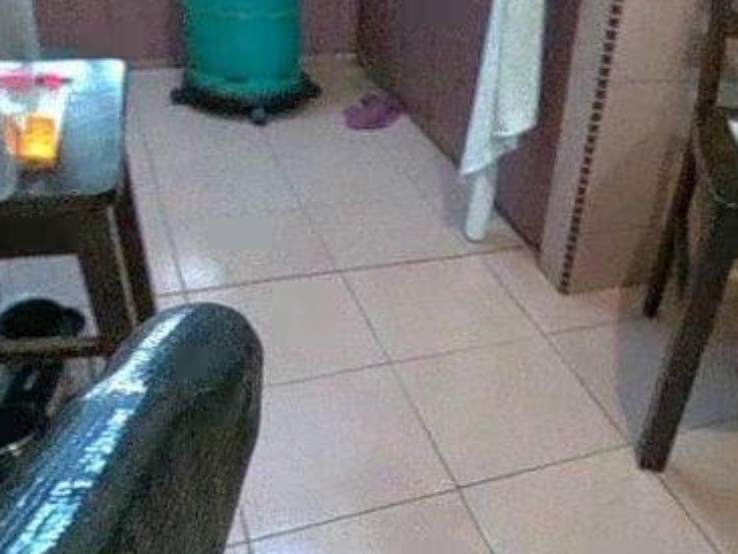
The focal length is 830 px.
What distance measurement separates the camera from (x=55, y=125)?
92.9 cm

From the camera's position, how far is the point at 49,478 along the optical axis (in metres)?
0.07

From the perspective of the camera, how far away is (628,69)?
4.159 ft

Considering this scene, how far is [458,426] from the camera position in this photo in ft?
3.88

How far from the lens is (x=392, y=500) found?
1067 millimetres

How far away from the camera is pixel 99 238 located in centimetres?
87.9

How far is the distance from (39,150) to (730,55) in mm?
1055

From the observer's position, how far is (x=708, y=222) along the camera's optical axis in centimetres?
92.9

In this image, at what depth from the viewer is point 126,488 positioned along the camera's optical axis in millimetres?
67

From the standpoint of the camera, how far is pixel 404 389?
124.5cm

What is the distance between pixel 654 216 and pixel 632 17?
36.7cm

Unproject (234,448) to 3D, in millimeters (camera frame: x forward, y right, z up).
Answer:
(93, -15, -19)

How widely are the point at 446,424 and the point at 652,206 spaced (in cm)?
56.3

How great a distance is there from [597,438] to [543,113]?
59.7 centimetres

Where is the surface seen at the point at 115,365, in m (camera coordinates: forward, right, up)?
(0.083, -0.024, -0.009)

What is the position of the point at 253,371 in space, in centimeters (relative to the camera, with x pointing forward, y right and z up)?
(9.9, -1.3, -1.1)

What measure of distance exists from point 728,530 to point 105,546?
44.20 inches

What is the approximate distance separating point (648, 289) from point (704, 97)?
0.36m
